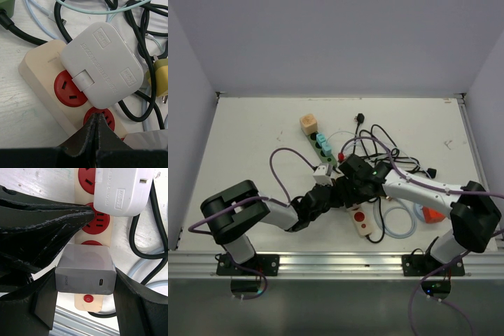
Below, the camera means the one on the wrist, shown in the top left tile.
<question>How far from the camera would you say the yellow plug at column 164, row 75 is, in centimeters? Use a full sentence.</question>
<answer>Measured from the camera, the yellow plug at column 164, row 75 is 21.4 centimeters away.</answer>
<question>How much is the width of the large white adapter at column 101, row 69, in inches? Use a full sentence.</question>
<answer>The width across the large white adapter at column 101, row 69 works out to 2.2 inches.</answer>
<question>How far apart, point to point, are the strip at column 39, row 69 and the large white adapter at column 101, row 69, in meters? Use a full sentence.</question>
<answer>Going straight from the strip at column 39, row 69 to the large white adapter at column 101, row 69 covers 0.054 meters.</answer>
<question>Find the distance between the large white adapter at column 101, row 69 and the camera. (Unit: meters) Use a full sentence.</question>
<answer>Seen from the camera, the large white adapter at column 101, row 69 lies at a depth of 0.130 meters.</answer>
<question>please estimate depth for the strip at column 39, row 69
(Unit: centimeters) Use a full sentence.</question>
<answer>Along the camera's viewing axis, the strip at column 39, row 69 is 13.5 centimeters out.</answer>
